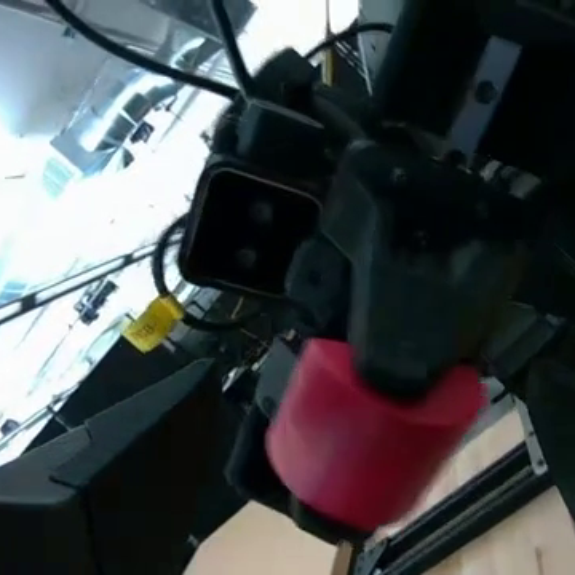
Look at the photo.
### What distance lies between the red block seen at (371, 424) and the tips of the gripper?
0.009 metres

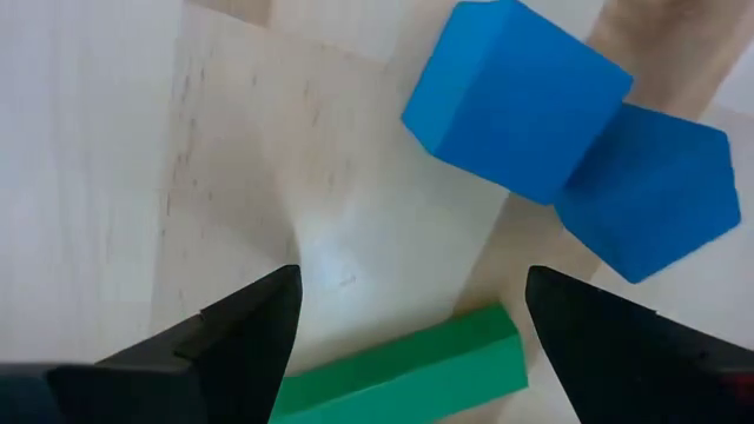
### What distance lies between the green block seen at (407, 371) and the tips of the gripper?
0.034 metres

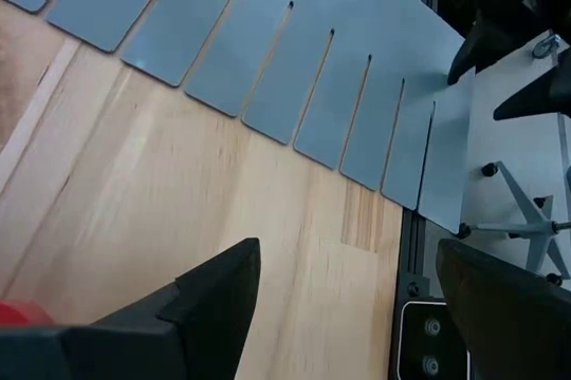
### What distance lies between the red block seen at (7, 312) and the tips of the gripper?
0.117 metres

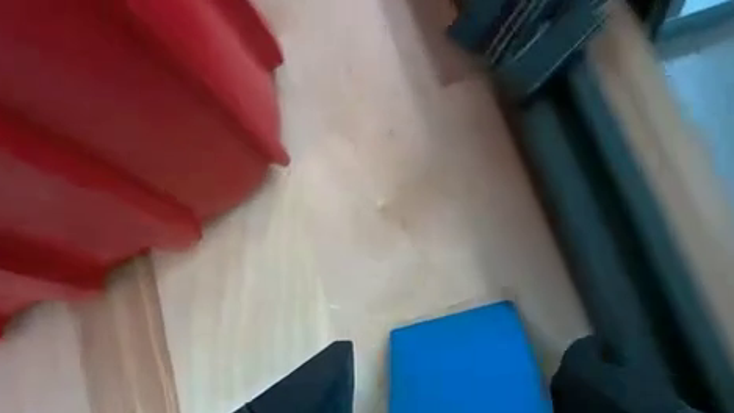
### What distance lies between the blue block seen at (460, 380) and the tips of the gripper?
0.003 metres

